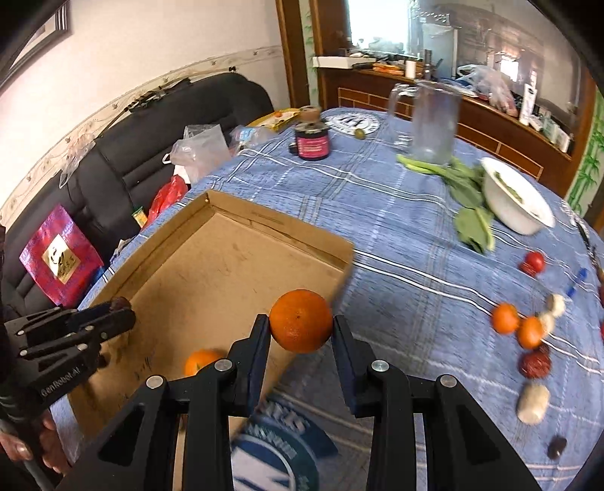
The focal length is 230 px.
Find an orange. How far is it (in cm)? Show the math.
Location: (301, 321)
Edge pixels: (269, 321), (332, 321)
Size in the image = 332 - 269 = 63 px
Physical size ≈ 3.1 cm
Depth = focal length × physical size / size in the image = 230 × 3.1 / 63 = 11.3 cm
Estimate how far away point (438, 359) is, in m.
0.158
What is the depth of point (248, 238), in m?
0.261
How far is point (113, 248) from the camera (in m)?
0.761
